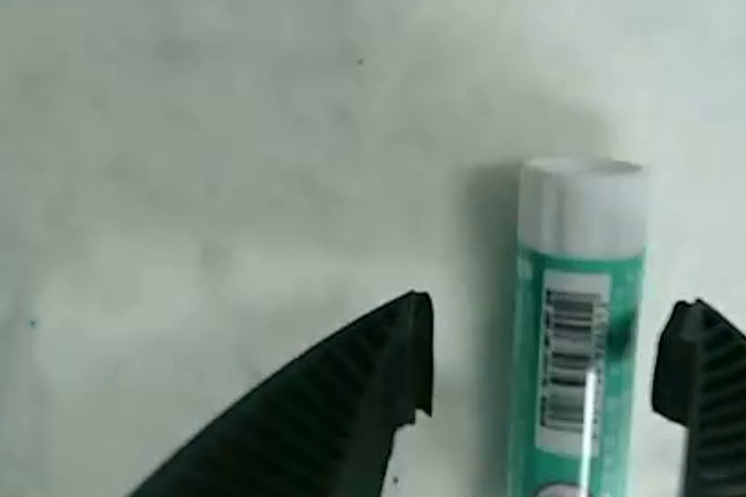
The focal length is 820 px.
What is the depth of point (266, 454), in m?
0.100
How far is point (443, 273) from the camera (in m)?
0.141
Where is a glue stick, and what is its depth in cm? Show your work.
Pixel: (582, 207)
Endpoints: (512, 402), (631, 408)
Size in pixels = sqrt((631 - 512)^2 + (408 - 402)^2) = 119 px
True size ≈ 1.9 cm
Distance = focal length * true size / size in pixels = 820 * 1.9 / 119 = 13.1 cm
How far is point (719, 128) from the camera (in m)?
0.137
